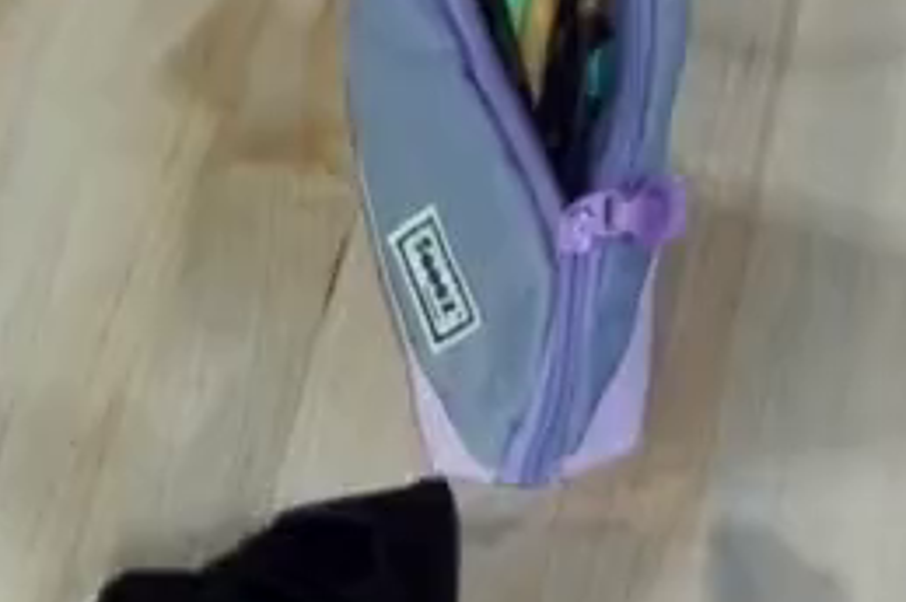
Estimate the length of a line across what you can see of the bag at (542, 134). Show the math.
True size ≈ 9.6 cm
Edge pixels: (351, 134), (666, 134)
Size in the image = 666 - 351 = 315 px
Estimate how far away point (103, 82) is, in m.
0.45
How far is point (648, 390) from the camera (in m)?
0.43
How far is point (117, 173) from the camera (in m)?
0.44
